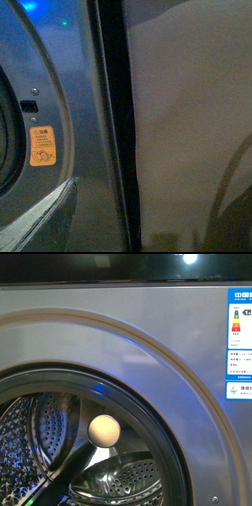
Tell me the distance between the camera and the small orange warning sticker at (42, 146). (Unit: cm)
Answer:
roughly 32.4 centimeters
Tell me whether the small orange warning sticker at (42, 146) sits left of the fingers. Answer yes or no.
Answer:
yes
